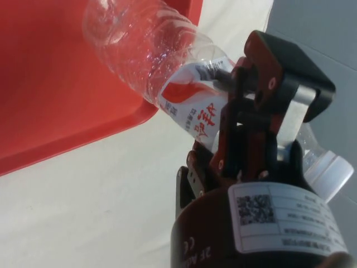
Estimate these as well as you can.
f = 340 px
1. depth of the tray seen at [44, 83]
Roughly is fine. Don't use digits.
Twelve inches.
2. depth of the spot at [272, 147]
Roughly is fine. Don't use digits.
Five inches.
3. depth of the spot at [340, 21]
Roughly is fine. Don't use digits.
Thirty-four inches.
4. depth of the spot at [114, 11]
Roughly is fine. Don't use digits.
Ten inches.
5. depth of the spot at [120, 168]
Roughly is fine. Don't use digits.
Twenty inches.
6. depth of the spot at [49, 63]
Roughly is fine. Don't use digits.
Twelve inches.
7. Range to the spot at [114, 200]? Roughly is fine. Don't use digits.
Twenty-one inches.
